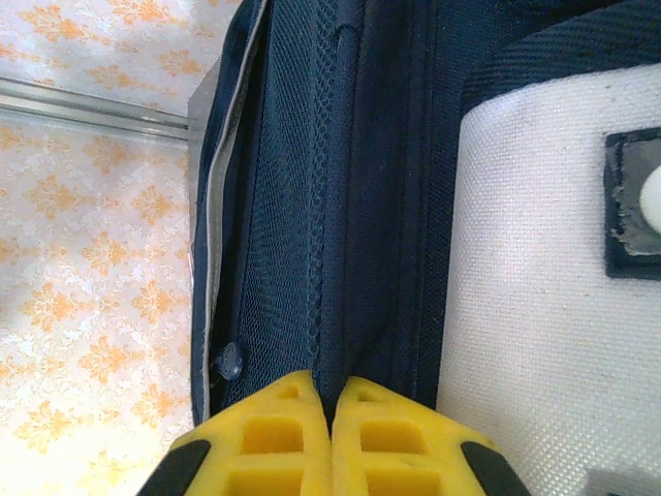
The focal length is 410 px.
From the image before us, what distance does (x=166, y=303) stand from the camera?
0.59 metres

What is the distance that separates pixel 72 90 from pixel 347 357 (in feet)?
1.96

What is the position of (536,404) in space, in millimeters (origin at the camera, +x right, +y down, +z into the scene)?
(44, 35, 87)

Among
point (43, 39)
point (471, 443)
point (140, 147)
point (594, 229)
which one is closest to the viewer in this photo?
point (471, 443)

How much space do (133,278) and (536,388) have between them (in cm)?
57.8

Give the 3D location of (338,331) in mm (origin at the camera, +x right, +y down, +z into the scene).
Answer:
(1, 18, 82)

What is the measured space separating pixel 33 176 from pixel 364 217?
1.902 feet

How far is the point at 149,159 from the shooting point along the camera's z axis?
59.8 cm

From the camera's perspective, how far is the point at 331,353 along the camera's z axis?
82 mm

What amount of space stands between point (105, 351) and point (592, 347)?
58.8 centimetres

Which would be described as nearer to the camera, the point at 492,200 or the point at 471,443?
the point at 471,443

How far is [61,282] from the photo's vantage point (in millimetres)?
514

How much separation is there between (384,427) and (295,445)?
0.053 ft

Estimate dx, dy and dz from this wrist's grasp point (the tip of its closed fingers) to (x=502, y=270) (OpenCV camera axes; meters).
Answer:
(0.039, -0.029, 0.002)

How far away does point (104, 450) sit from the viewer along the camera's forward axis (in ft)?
1.69

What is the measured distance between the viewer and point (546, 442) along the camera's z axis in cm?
8.5

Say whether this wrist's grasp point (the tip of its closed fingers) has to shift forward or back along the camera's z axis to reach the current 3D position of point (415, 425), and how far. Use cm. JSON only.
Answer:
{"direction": "back", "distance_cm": 2.4}

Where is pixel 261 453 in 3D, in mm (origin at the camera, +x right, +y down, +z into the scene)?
(-13, 38, 72)

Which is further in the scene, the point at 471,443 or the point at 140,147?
the point at 140,147

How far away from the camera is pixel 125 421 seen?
53.4 centimetres

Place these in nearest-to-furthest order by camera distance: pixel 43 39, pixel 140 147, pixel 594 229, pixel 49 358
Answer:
pixel 594 229 → pixel 43 39 → pixel 49 358 → pixel 140 147

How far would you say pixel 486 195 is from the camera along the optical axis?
0.10 meters

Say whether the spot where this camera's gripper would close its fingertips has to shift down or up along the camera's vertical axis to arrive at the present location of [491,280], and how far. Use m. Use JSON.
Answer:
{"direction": "up", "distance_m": 0.026}

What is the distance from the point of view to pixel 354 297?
90 mm

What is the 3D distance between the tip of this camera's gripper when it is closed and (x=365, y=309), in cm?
2.1

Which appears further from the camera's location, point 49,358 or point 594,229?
point 49,358

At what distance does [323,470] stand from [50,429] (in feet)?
1.92
